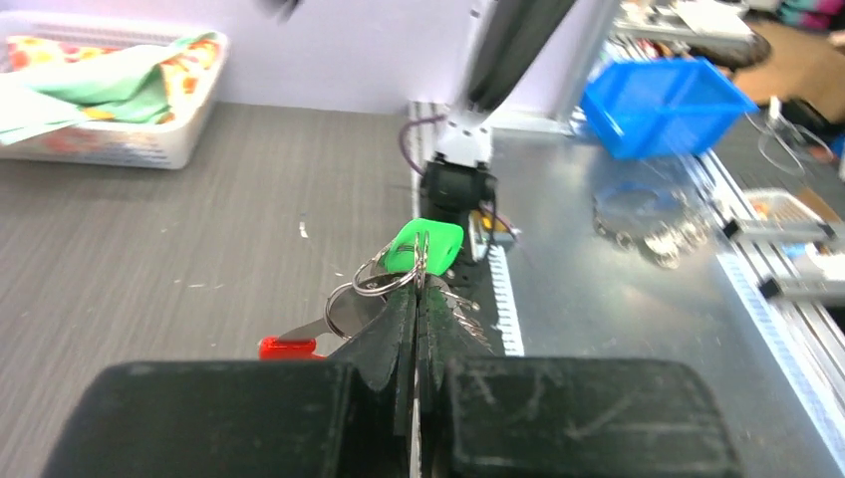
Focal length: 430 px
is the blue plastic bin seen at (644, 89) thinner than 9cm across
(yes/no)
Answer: No
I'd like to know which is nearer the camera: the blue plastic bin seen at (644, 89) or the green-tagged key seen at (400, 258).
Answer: The green-tagged key
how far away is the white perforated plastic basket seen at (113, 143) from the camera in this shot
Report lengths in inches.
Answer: 22.3in
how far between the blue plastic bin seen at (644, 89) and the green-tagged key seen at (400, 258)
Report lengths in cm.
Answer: 86.3cm
